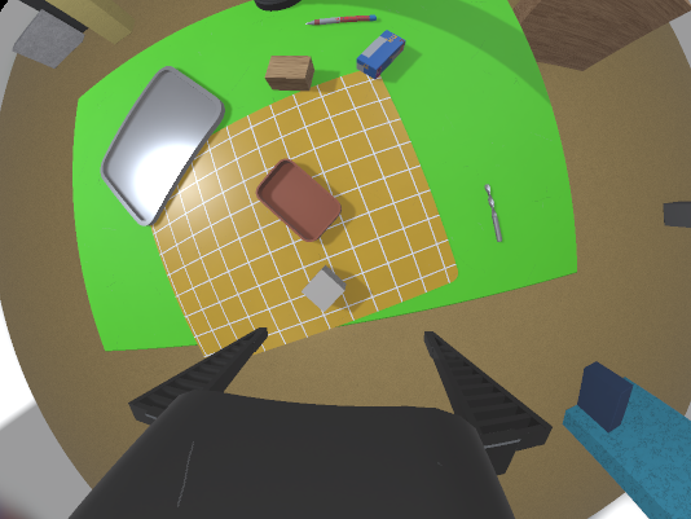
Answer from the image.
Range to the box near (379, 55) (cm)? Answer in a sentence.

The photo places the box near (379, 55) at a depth of 28.9 centimetres.

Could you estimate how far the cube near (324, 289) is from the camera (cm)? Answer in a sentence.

The camera's distance to the cube near (324, 289) comes out to 32.0 centimetres.

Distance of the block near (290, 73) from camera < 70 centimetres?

yes

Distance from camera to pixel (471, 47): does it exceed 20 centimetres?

yes

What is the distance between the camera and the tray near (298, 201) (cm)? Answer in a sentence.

The camera sees the tray near (298, 201) at a depth of 34.2 centimetres.

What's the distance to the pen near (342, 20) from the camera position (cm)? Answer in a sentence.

From where the picture was taken, the pen near (342, 20) is about 30.2 centimetres away.

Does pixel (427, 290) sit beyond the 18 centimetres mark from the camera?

yes

